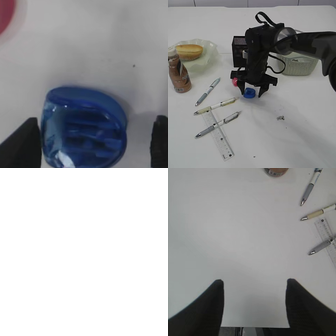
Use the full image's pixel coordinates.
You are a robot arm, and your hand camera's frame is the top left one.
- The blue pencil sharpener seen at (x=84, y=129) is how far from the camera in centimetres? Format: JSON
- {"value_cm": 11.6}
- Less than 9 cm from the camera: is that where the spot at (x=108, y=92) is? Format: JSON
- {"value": false}
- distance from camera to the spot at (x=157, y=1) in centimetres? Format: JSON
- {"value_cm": 10.7}
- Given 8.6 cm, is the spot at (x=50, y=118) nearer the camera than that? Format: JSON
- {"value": false}
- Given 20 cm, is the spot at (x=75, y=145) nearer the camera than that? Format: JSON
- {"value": true}
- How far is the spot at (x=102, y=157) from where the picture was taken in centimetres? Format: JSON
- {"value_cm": 11.7}
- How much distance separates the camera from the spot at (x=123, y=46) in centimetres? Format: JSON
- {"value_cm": 11.6}
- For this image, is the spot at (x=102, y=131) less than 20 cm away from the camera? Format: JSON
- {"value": true}
